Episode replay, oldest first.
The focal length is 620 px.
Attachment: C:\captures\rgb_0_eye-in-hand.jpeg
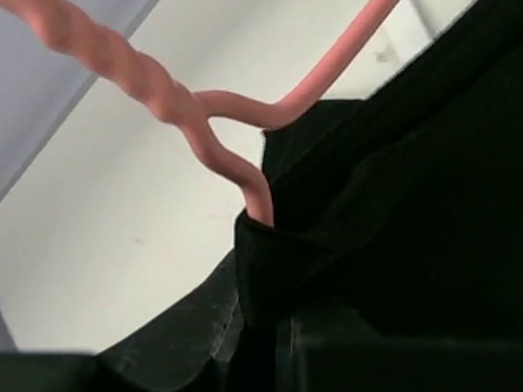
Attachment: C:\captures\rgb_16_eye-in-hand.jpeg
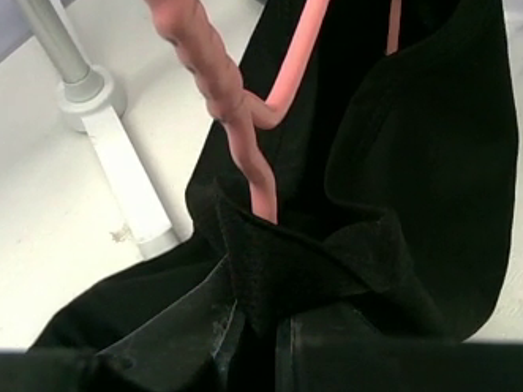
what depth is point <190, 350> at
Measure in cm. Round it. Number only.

8

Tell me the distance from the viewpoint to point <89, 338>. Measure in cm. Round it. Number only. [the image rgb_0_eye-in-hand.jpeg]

63

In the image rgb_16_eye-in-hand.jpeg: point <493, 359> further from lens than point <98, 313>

no

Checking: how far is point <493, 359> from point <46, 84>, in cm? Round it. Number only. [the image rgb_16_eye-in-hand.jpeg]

62

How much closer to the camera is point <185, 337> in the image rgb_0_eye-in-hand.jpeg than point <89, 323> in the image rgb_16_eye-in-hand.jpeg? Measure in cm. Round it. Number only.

33

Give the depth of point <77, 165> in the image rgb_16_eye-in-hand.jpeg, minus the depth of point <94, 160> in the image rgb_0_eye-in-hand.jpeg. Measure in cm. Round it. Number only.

-13

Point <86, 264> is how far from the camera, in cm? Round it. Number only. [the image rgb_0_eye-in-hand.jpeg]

65

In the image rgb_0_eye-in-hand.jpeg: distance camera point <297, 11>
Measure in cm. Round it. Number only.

57

